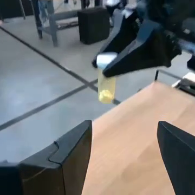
(1) Tell me the distance from the viewpoint to the small yellow medicine bottle at pixel <107, 88>. I need it in cm.
Solution: Approximately 22.5 cm.
(2) Does the end effector need a leftward or rightward shift to align with the small yellow medicine bottle at pixel <107, 88>?
Solution: I'm going with left.
